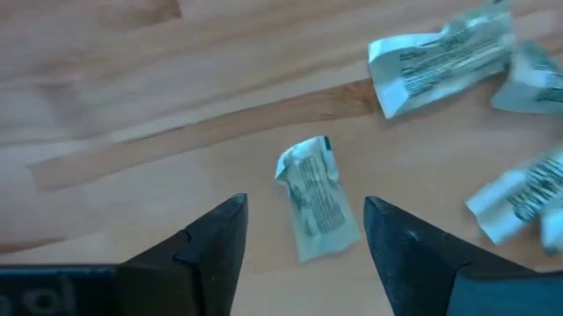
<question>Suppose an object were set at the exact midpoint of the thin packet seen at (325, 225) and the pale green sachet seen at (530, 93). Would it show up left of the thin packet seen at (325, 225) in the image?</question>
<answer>no</answer>
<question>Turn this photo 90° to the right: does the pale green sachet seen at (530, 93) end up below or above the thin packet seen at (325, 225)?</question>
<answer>below</answer>
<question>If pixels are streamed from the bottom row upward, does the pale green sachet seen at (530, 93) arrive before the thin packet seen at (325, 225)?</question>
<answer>no</answer>
